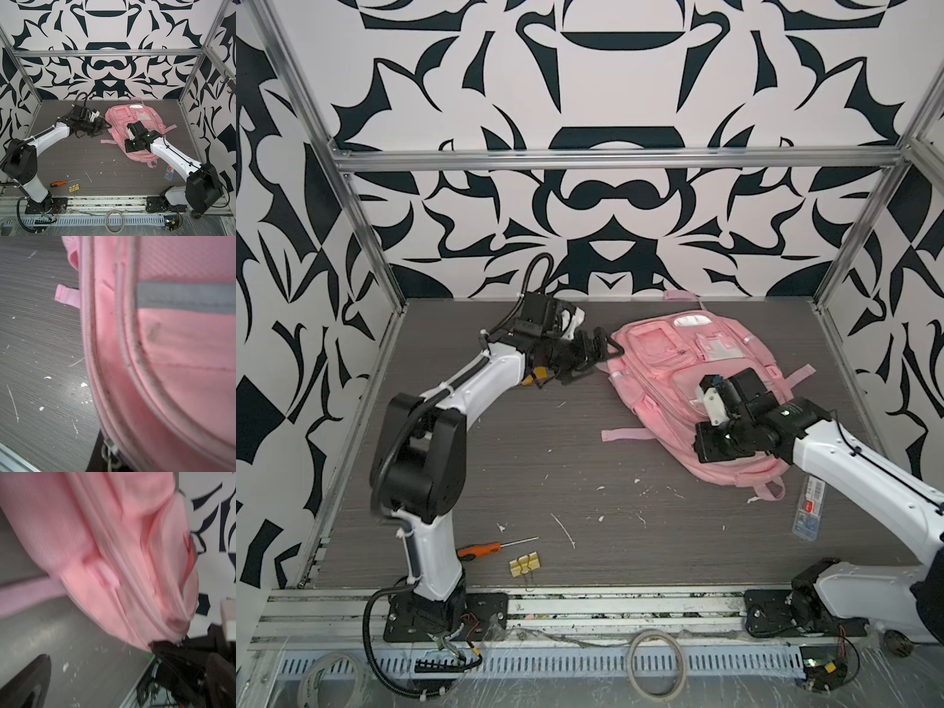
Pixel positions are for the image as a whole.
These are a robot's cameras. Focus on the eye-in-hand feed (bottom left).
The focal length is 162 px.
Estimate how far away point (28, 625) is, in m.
0.20
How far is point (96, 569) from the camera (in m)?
0.18
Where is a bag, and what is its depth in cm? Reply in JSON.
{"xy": [89, 521], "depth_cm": 15.1}
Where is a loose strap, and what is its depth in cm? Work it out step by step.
Pixel: (2, 604)
Edge pixels: (2, 586), (10, 615)
Size in the image = √((10 − 2)² + (615 − 586)²) = 30 px
True size ≈ 3.1 cm
Depth = focal length × true size / size in the image = 162 × 3.1 / 30 = 16.7 cm
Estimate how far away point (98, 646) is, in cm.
30.4
